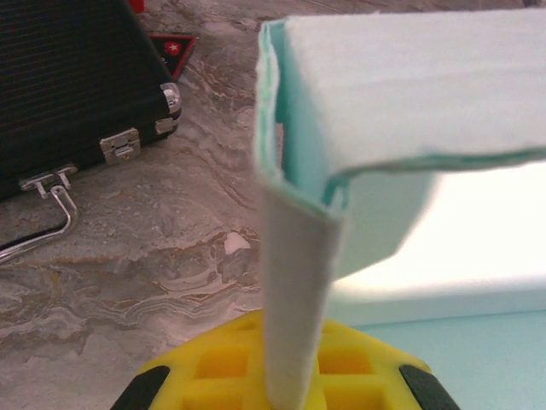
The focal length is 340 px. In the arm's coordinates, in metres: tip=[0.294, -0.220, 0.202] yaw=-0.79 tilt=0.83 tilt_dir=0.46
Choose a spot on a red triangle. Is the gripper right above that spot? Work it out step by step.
Red triangle: at (172, 44)
Going straight down, the gripper lands at: (204, 324)
Offset right in the image ~ -0.048 m
Offset up in the image ~ 0.244 m
Image right, in the arm's axes = (cos(yaw), sin(yaw)) = (cos(-0.79), sin(-0.79)) = (0.704, -0.710)
Image up, in the arm's axes = (-sin(yaw), cos(yaw)) = (0.710, 0.704)
Move = offset right * image right + offset up * image up = -0.048 * (0.704, -0.710) + 0.244 * (0.710, 0.704) = (0.139, 0.206) m
Goal = tip + move = (0.294, -0.220) + (0.139, 0.206) = (0.433, -0.014) m
Length of the move = sqrt(0.139**2 + 0.206**2) = 0.249 m
Lined up (within 0.02 m)? 0.249 >= 0.02, so no
